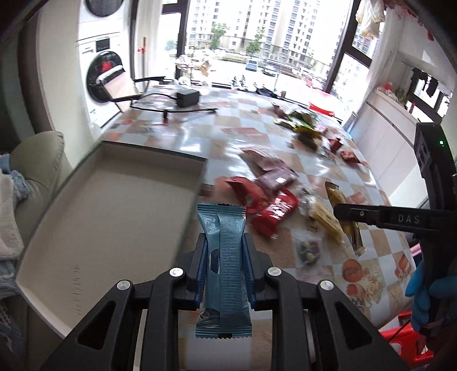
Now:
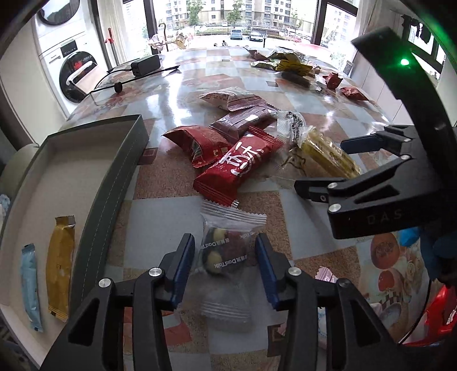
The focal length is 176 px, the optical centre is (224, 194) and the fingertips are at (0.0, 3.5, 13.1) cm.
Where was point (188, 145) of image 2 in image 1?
[242, 194]
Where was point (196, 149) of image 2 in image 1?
[250, 200]
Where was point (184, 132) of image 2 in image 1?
[242, 185]
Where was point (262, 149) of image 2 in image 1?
[291, 205]
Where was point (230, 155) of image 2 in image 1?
[272, 206]
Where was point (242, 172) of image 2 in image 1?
[278, 219]
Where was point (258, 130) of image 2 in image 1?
[287, 191]
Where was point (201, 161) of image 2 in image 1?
[252, 208]
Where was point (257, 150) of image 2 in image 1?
[288, 206]
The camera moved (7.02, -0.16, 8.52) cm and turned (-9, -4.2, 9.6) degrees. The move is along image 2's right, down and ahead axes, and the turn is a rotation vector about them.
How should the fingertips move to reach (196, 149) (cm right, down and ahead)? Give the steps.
Same point in image 1: (250, 200)
Lens distortion: small
With the camera's turn undone = (250, 200) rotated by (9, 4.2, -9.6) degrees = (262, 167)
Shift in x = 262 - 196 = 66 px
Pixels from centre = 262 - 224 = 38 px
Depth = (focal length · move right - pixels from centre · move ahead) / shift = (176 · 7.02 - 38 · 8.52) / 66 = (1235.52 - 323.76) / 66 = 911.76 / 66 = 13.8 cm
Right of the camera = (x - centre x) · depth / focal length = (196 - 224) · 13.8 / 176 = -2.2 cm
Down from the camera = (y - centre y) · depth / focal length = (149 - 194) · 13.8 / 176 = -3.5 cm
From the fingertips = (right, down, depth) - fingertips = (-2.2, -3.5, 13.8) - (0.0, 3.5, 13.1) = (-2.2, -7.0, 0.7) cm
Would the fingertips close on that exact spot? no
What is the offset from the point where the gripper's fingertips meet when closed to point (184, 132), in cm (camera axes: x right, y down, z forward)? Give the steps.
Same point in image 1: (242, 185)
Lens distortion: small
With the camera's turn undone = (242, 185) rotated by (9, 4.2, -9.6) degrees = (251, 153)
Shift in x = 251 - 184 = 67 px
Pixels from centre = 251 - 224 = 27 px
Depth = (focal length · move right - pixels from centre · move ahead) / shift = (176 · 7.02 - 27 · 8.52) / 67 = (1235.52 - 230.04) / 67 = 1005.48 / 67 = 15.0 cm
Right of the camera ≈ -3.7 cm
Down from the camera ≈ -5.7 cm
From the fingertips = (right, down, depth) - fingertips = (-3.7, -5.7, 15.0) - (0.0, 3.5, 13.1) = (-3.7, -9.2, 1.9) cm
Would the fingertips close on that exact spot? no
